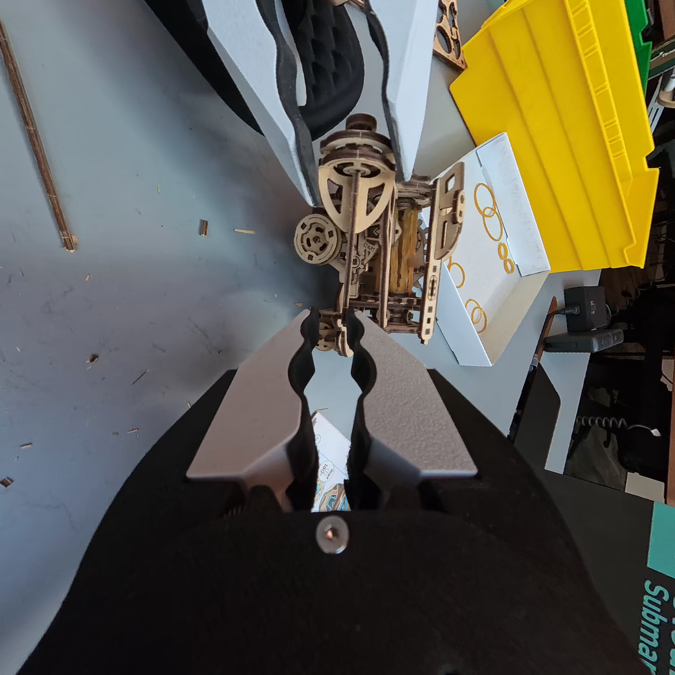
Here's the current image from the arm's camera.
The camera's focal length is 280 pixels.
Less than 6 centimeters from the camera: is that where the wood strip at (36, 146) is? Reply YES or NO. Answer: NO
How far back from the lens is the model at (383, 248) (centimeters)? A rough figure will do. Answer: Around 13 centimeters.
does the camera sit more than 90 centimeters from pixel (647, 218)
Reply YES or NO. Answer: NO
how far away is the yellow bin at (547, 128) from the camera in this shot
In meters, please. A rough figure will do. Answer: Looks like 0.28 meters.
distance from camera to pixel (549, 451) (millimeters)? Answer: Maybe 406 millimeters.
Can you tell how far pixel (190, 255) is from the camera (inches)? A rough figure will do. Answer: About 6 inches from the camera.
